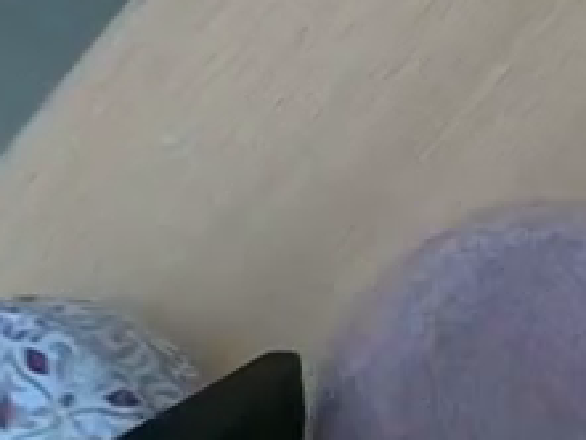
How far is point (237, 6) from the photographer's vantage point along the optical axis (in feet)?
0.533

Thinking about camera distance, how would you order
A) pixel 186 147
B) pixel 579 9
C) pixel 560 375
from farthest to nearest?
pixel 186 147
pixel 579 9
pixel 560 375

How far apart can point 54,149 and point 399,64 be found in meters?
0.066

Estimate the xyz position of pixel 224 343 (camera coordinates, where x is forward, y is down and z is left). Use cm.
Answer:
(15.5, 2.2, 1.1)

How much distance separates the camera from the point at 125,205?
0.165 meters

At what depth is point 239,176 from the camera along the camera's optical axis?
15.8cm

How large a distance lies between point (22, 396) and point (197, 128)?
5.9cm

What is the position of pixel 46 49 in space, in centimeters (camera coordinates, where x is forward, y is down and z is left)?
(131.6, -24.3, 34.0)

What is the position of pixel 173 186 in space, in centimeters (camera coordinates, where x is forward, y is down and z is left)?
(16.2, -0.6, 2.0)

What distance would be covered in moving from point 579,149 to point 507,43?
0.023m

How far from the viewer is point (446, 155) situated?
0.480 ft

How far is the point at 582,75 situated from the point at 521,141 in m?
0.015

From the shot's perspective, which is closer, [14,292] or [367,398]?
[367,398]

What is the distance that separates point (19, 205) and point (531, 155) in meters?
0.095

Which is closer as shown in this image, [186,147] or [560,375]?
[560,375]

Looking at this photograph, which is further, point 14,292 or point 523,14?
point 14,292

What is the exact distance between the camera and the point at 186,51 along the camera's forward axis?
6.48 inches

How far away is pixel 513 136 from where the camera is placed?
5.62 inches

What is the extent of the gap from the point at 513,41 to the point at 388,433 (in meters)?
0.075

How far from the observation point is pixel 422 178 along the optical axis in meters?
0.147

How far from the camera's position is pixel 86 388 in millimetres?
120

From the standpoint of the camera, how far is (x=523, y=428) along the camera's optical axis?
0.322ft

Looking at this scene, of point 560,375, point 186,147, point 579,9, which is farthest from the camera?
point 186,147
